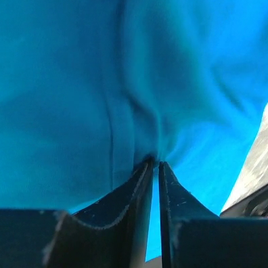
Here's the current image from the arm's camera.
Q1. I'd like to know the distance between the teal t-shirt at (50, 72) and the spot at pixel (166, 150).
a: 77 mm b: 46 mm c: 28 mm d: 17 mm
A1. a

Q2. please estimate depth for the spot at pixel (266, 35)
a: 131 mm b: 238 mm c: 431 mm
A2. a

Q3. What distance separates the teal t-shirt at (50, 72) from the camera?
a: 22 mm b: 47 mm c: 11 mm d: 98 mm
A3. d

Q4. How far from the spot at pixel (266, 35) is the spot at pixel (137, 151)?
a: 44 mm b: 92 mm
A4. b

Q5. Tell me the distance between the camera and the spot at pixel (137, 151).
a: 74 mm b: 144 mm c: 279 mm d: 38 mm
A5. b

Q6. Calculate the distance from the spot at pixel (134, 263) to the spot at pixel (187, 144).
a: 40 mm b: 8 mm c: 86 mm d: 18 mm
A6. c

